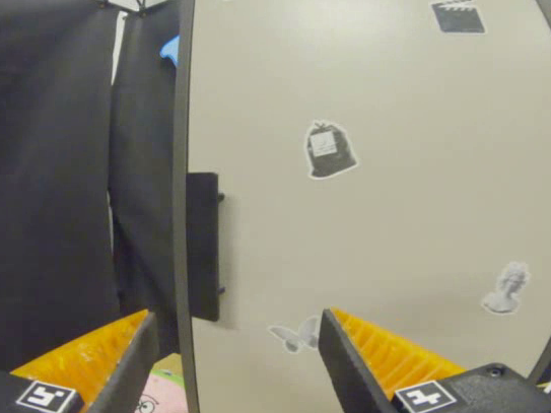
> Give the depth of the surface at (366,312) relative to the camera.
0.254 meters.
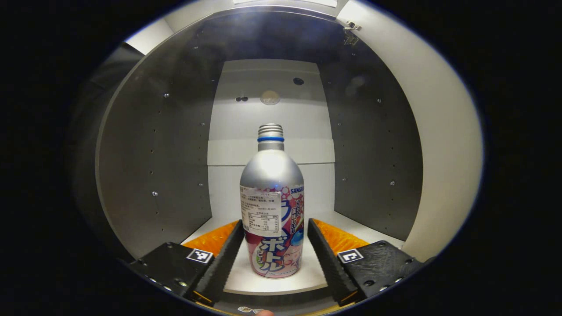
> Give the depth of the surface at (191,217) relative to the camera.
0.212 meters.
